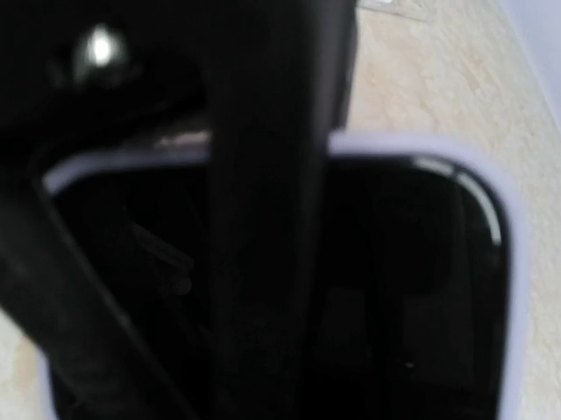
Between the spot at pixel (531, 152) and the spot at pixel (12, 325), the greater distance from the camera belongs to the spot at pixel (531, 152).
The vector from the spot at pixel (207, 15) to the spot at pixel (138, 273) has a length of 4.5 cm.
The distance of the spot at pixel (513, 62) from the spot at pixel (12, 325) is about 58.6 cm.
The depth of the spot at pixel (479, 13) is 50.9 cm.
